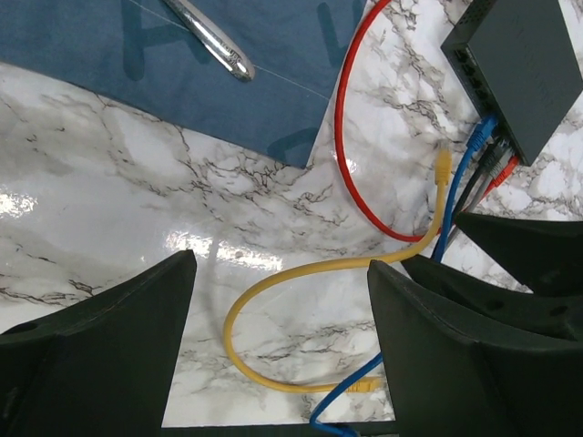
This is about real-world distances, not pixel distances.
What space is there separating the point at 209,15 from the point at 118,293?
0.16 meters

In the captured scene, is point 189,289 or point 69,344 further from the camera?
point 189,289

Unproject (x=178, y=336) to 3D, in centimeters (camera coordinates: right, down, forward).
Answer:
(-4.2, 4.1, 13.0)

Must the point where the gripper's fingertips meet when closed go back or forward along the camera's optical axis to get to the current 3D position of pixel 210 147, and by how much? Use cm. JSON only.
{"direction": "forward", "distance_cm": 7.2}

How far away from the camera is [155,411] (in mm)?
109

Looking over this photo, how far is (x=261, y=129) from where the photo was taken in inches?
8.90

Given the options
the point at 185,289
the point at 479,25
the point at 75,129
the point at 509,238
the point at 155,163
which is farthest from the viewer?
the point at 479,25

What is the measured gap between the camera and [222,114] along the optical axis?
0.21 m

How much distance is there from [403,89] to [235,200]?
158mm

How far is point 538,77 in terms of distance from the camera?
1.029 feet

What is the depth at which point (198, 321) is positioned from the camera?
254 millimetres

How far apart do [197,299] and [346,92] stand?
0.18m

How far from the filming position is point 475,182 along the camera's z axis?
33.1cm

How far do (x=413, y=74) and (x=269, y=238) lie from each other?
171 millimetres

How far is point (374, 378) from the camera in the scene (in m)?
0.35

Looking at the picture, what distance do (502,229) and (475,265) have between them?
0.18m

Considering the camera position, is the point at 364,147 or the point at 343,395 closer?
the point at 364,147

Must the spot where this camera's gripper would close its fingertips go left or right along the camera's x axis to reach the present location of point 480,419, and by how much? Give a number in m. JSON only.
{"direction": "right", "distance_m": 0.040}

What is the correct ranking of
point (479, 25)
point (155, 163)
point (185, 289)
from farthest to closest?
point (479, 25)
point (155, 163)
point (185, 289)

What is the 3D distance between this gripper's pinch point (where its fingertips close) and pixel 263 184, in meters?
0.11

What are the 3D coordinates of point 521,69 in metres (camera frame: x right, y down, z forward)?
(0.193, -0.130, 0.300)

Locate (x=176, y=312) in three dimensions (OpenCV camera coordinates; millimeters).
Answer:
(-42, 32, 127)

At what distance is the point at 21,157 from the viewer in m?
0.18

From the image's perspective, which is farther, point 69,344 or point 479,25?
point 479,25

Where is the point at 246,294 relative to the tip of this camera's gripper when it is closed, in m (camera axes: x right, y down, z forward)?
(-0.028, 0.033, 0.108)

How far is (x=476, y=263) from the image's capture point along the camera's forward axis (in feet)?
1.31

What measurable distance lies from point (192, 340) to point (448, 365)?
22.0cm
